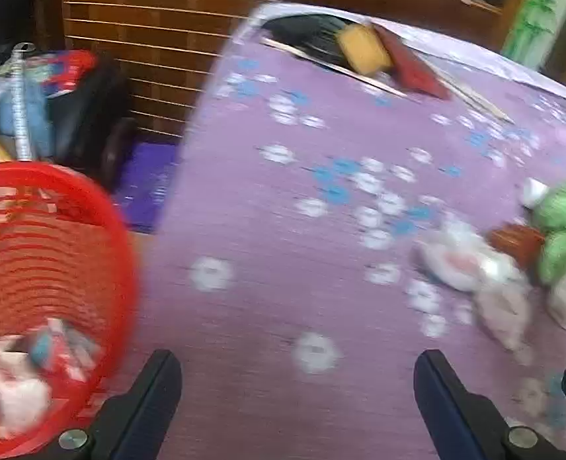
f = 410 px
- what depth is the spot at (237, 161) at
Answer in cm. Use a full sentence.
- The range from the camera to the spot at (237, 161) is 33.4 cm.
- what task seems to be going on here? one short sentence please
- it looks like the small soft items on the table are being picked up and put in the red basket.
- The spot at (245, 79) is how far from the camera (cm)? Use a full sentence.
- The distance between the lens and the spot at (245, 79) is 43.3 cm.
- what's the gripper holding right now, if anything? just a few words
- nothing, it looks empty
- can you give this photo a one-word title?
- tabletop
- As seen in the photo, which lies farther from the camera: the spot at (502, 157) or the purple flowered tablecloth seen at (302, 218)? Use a full sentence.
- From the camera's viewpoint, the farther of the spot at (502, 157) and the purple flowered tablecloth seen at (302, 218) is the spot at (502, 157).
